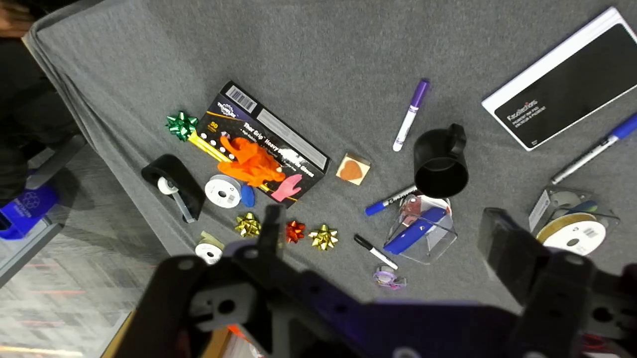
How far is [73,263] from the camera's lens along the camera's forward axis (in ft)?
8.962

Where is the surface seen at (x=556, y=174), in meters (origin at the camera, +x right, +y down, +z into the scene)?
(0.427, -0.012, 0.656)

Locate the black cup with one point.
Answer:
(438, 162)

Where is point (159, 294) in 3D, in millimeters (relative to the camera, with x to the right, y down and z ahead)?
(-41, 29, 94)

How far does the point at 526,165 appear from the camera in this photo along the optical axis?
65.9cm

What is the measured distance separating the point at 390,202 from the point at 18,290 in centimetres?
380.4

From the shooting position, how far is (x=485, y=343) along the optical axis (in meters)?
0.083

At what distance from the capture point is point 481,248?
0.529 feet

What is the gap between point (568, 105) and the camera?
56.7 cm

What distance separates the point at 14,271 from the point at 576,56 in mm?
2985

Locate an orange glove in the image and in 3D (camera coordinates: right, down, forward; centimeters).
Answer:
(252, 162), at (-12.1, -3.4, 66.1)

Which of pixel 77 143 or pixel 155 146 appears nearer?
pixel 155 146

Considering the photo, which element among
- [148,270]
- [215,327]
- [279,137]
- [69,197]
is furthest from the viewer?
[148,270]

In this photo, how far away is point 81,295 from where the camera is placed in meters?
3.017

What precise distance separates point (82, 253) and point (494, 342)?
3122 mm

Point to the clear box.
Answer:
(423,233)

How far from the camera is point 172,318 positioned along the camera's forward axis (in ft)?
0.281

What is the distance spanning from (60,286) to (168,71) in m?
3.137

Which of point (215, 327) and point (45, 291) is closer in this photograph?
point (215, 327)

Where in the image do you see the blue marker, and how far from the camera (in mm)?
(390,201), 768 mm

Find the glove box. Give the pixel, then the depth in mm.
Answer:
(271, 136), 675 mm

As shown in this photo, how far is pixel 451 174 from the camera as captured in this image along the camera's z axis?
0.637 m
